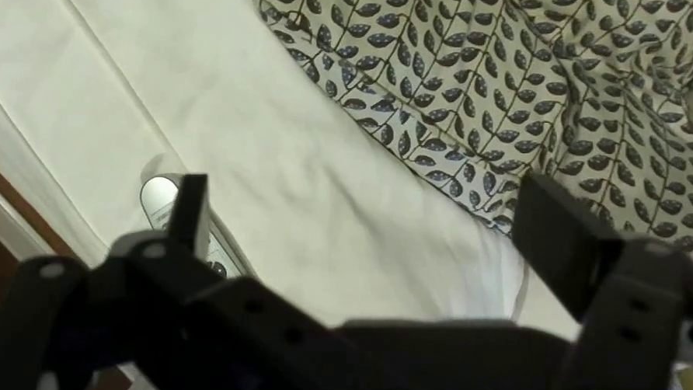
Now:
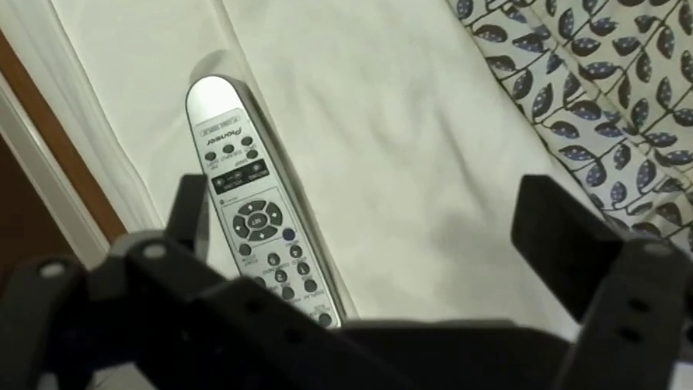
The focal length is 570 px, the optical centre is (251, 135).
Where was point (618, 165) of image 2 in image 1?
[468, 178]
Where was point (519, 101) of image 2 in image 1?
[388, 146]
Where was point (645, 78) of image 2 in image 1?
[471, 114]
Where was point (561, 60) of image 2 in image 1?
[408, 114]
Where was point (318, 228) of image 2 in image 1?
[255, 272]
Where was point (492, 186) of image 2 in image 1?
[379, 214]
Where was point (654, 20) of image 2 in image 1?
[469, 72]
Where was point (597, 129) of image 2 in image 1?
[446, 156]
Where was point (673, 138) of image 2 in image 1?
[501, 153]
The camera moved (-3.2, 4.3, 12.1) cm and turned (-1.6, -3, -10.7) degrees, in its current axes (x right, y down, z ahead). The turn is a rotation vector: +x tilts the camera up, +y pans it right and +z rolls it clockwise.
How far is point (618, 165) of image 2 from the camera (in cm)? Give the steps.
Same point in image 1: (468, 178)
Lens distortion: small
With the camera's turn undone = (468, 178) rotated by (1.6, 3, 10.7) degrees = (491, 206)
Disparity in x = 491 - 618 = -127 px
Pixels from centre = 491 - 251 = 240 px
Depth = (focal length · move right - pixels from centre · move ahead) / disparity = (570 · (-3.2) - 240 · 12.1) / (-127) = (-1824 - 2904) / (-127) = -4728 / (-127) = 37.2 cm
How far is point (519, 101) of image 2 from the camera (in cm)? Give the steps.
Same point in image 1: (388, 146)
Lens distortion: small
With the camera's turn undone = (388, 146) rotated by (1.6, 3, 10.7) degrees = (417, 159)
Disparity in x = 417 - 519 = -102 px
Pixels from centre = 417 - 251 = 166 px
Depth = (focal length · move right - pixels from centre · move ahead) / disparity = (570 · (-3.2) - 166 · 12.1) / (-102) = (-1824 - 2008.6) / (-102) = -3832.6 / (-102) = 37.6 cm
